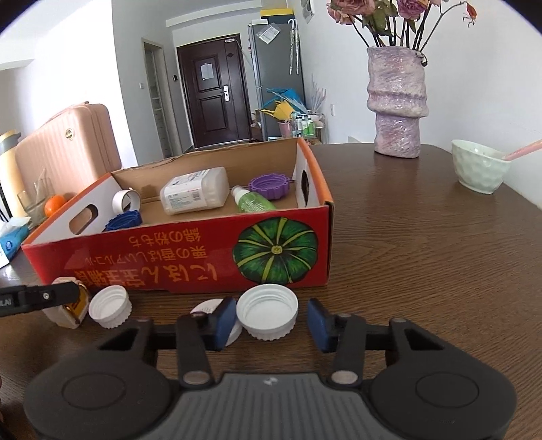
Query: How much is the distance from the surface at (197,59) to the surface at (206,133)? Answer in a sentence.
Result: In the real scene, the surface at (197,59) and the surface at (206,133) are separated by 1492 mm, point to point.
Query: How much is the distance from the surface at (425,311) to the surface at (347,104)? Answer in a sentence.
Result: In the real scene, the surface at (425,311) and the surface at (347,104) are separated by 1484 mm, point to point.
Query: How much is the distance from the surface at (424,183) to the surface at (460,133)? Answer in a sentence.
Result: In the real scene, the surface at (424,183) and the surface at (460,133) are separated by 302 mm, point to point.
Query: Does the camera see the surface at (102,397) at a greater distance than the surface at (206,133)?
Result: no
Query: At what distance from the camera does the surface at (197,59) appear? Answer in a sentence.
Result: The distance from the camera to the surface at (197,59) is 3462 mm.
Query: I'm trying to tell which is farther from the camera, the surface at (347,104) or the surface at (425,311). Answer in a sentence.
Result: Between the surface at (425,311) and the surface at (347,104), the one that lies farther from the camera is the surface at (347,104).
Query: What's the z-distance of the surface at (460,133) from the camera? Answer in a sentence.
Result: In this image, the depth of the surface at (460,133) is roughly 442 mm.
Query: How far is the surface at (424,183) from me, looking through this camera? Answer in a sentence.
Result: The range from the camera to the surface at (424,183) is 335 mm.
